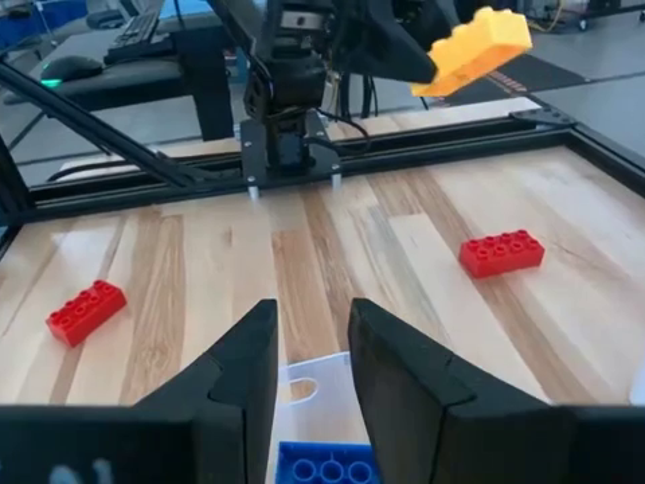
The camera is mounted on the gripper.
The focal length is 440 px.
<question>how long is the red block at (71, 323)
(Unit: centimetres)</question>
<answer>It's 7 cm long.</answer>
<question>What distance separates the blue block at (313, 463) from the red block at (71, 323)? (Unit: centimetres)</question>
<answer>It comes to 25 cm.</answer>
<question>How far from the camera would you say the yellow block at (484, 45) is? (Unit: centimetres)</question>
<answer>Depth: 23 cm.</answer>
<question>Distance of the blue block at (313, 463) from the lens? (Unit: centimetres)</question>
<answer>The depth is 25 cm.</answer>
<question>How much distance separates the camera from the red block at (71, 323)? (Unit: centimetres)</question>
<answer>The depth is 38 cm.</answer>
